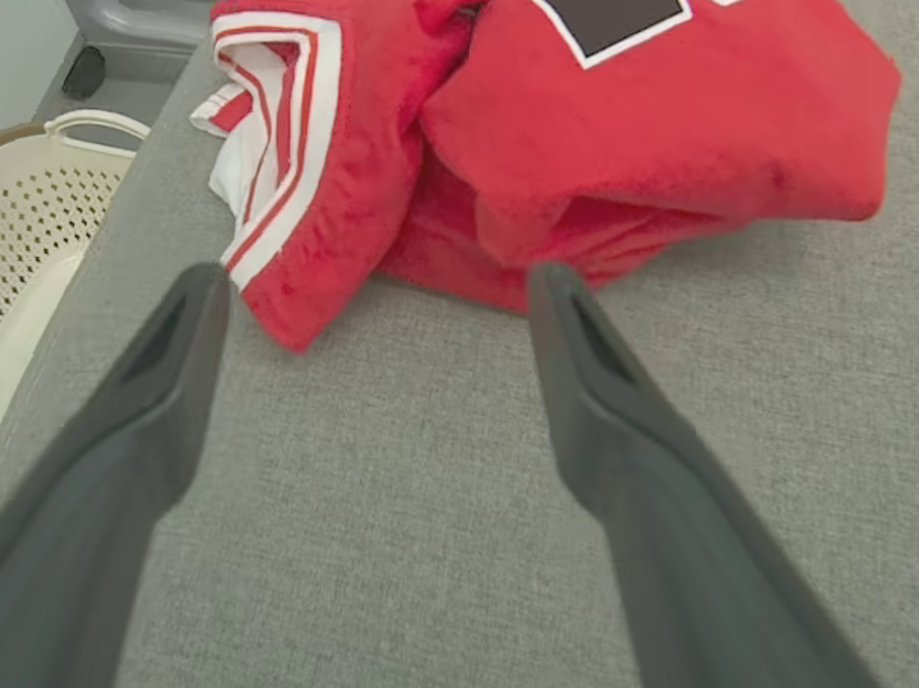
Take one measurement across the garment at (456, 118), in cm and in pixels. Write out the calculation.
Actual size ≈ 25.2 cm
Endpoints: (214, 183), (847, 15)
Apparent size = √((847 - 214)² + (183 - 15)²) = 655 px
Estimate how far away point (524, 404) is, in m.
0.259
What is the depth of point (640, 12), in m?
0.233
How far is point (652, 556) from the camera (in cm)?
7.2
